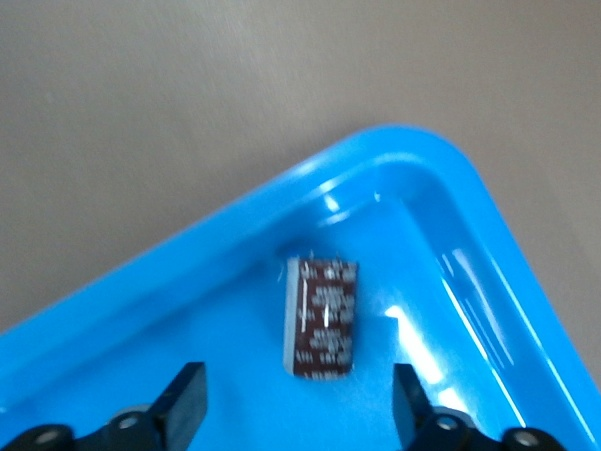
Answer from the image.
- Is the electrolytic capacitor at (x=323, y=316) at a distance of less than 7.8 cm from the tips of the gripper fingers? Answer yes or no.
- yes
